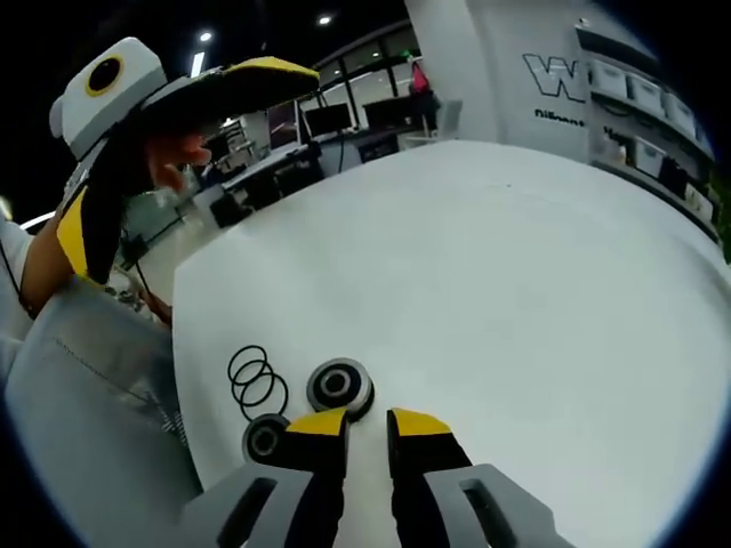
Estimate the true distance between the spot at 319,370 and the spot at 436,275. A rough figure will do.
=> Somewhere around 14 cm.
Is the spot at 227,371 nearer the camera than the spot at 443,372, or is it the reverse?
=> That's the spot at 443,372.
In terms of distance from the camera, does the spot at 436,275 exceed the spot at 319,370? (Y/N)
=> Y
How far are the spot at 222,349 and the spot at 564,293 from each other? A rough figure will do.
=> My estimate is 34 cm.
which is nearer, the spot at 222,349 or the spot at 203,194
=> I'd say the spot at 222,349.
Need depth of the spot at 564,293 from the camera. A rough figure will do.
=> The spot at 564,293 sits about 17 cm away.
